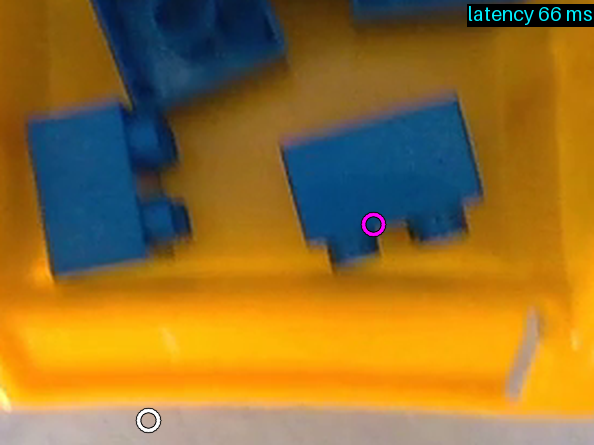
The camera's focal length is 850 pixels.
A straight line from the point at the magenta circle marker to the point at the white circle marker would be 7 centimetres long.
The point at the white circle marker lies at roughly 19 centimetres from the camera.
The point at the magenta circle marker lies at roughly 15 centimetres from the camera.
